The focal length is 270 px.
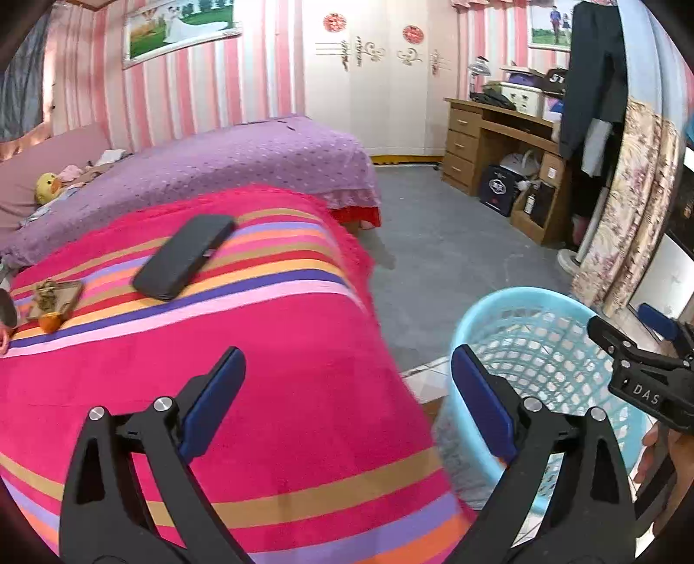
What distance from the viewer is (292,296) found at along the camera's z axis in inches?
9.53

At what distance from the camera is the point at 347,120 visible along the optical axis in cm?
210.7

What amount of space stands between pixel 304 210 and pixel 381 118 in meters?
2.273

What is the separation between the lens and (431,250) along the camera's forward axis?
125.2 centimetres

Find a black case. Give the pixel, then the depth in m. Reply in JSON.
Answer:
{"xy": [184, 256], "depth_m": 0.271}

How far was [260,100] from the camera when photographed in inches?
88.31

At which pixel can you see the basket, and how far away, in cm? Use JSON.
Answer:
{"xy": [520, 304], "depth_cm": 26.4}

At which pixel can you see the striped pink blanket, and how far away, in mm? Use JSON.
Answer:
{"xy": [260, 369], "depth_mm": 181}

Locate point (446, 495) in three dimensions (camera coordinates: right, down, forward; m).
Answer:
(0.063, 0.140, 0.119)

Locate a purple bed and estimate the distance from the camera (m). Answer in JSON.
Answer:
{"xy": [208, 169], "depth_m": 0.834}

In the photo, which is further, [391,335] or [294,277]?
[391,335]

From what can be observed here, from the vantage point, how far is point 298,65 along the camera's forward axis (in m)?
2.119

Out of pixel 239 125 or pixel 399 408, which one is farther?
pixel 239 125

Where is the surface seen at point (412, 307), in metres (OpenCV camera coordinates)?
(0.239, 0.114, 0.950)

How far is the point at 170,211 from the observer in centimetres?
37.9

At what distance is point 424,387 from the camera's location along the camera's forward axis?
691 millimetres

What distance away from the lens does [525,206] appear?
143.2 cm

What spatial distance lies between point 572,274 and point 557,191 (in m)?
0.471

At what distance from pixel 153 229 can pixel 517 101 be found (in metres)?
2.236

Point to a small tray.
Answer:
(61, 293)

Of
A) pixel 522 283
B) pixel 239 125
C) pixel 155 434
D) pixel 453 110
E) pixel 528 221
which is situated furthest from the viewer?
pixel 239 125

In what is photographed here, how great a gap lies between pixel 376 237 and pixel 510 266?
70.1 centimetres
